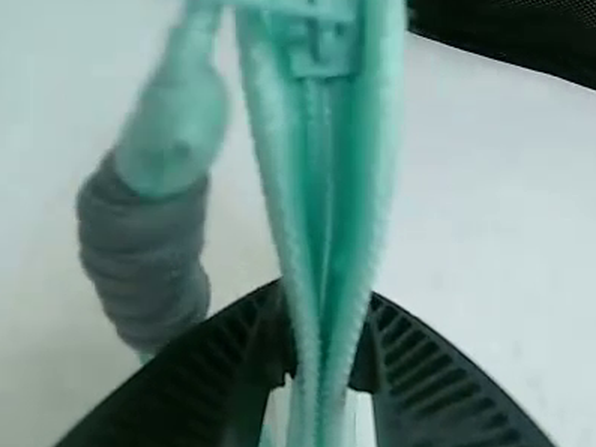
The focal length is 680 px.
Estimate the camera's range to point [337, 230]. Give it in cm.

11.2 cm

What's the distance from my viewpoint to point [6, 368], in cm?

27.7 cm

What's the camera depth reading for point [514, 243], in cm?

33.9 cm

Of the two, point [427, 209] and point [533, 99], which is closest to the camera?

Point [427, 209]

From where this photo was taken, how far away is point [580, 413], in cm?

27.9 cm

